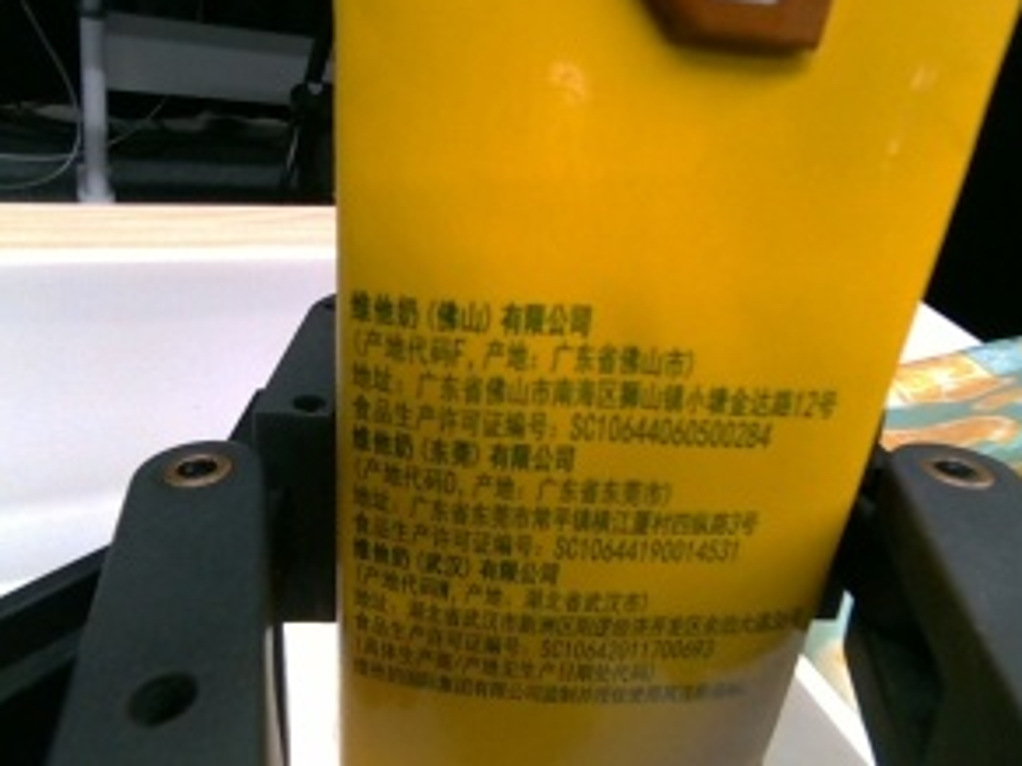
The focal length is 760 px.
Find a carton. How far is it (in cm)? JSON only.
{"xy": [621, 362], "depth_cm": 6.5}
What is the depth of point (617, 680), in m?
0.077
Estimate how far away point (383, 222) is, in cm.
6.3
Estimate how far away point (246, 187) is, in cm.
173.6
